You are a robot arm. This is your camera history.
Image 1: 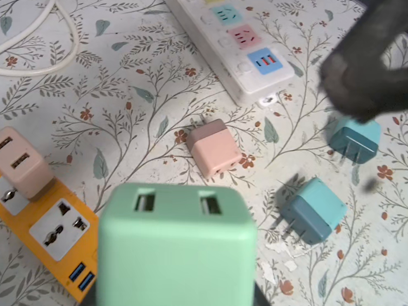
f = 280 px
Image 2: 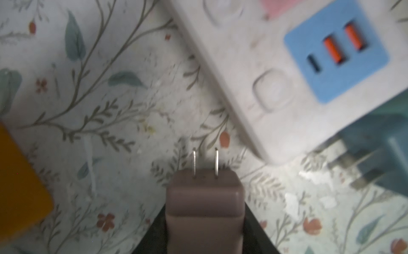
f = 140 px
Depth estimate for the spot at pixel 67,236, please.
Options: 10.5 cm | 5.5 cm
10.5 cm
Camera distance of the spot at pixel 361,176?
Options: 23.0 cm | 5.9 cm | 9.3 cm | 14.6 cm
9.3 cm
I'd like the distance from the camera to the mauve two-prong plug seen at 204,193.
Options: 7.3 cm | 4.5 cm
7.3 cm
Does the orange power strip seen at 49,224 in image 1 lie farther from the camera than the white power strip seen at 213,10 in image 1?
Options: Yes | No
No
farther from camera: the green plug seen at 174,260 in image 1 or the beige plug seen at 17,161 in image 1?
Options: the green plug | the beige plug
the beige plug
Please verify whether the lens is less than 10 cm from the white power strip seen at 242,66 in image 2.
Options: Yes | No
Yes
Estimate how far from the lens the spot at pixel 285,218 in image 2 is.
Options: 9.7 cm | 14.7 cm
9.7 cm
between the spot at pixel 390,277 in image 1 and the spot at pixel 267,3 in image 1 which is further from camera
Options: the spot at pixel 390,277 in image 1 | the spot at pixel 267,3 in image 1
the spot at pixel 267,3 in image 1
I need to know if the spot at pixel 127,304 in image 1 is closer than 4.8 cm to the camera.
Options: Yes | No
No
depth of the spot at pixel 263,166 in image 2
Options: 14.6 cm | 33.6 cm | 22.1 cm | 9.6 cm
9.6 cm
